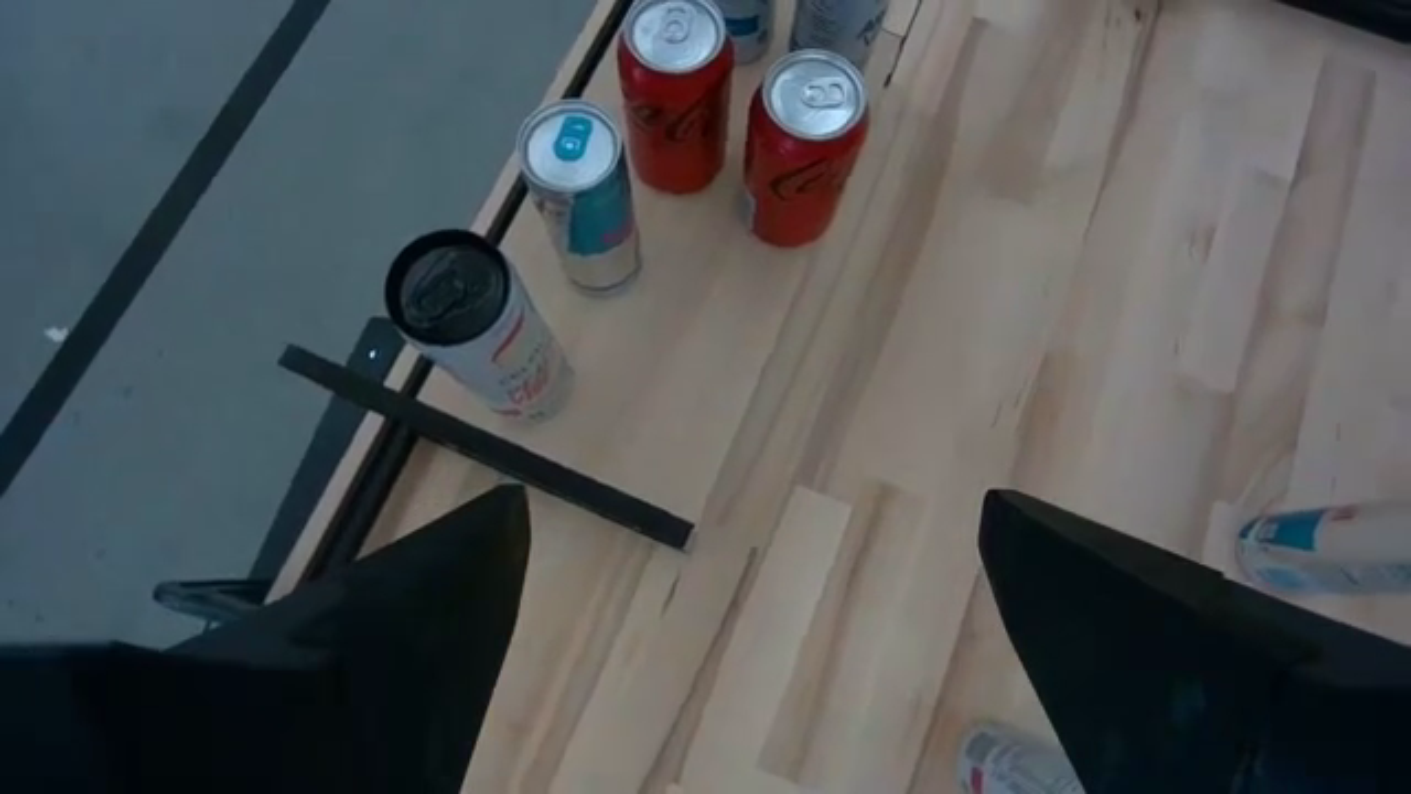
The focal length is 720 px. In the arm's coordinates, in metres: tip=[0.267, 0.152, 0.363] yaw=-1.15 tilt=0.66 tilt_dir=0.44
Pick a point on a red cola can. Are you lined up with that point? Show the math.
Red cola can: pixel (673, 45)
Going straight down, the gripper lands at: (737, 609)
Offset right in the picture ≈ -0.033 m
Offset up in the picture ≈ 0.282 m
Picture right, in the arm's axes = (cos(yaw), sin(yaw)) = (cos(-1.15), sin(-1.15)) = (0.408, -0.913)
Picture up, in the arm's axes = (-sin(yaw), cos(yaw)) = (0.913, 0.408)
Move = offset right × picture right + offset up × picture up = -0.033 × (0.408, -0.913) + 0.282 × (0.913, 0.408) = (0.244, 0.145) m
Goal = tip + move = (0.267, 0.152) + (0.244, 0.145) = (0.511, 0.297) m
Length of the move = √(0.244² + 0.145²) = 0.284 m
Lined up (within 0.02 m)? 0.284 ≥ 0.02, so no
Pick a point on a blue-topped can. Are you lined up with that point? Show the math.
Blue-topped can: pixel (569, 140)
Going straight down, the gripper lands at: (737, 609)
Offset right in the picture ≈ -0.083 m
Offset up in the picture ≈ 0.217 m
Picture right, in the arm's axes = (cos(yaw), sin(yaw)) = (cos(-1.15), sin(-1.15)) = (0.408, -0.913)
Picture up, in the arm's axes = (-sin(yaw), cos(yaw)) = (0.913, 0.408)
Move = offset right × picture right + offset up × picture up = -0.083 × (0.408, -0.913) + 0.217 × (0.913, 0.408) = (0.164, 0.164) m
Goal = tip + move = (0.267, 0.152) + (0.164, 0.164) = (0.431, 0.316) m
Length of the move = √(0.164² + 0.164²) = 0.232 m
Lined up (within 0.02 m)? 0.232 ≥ 0.02, so no
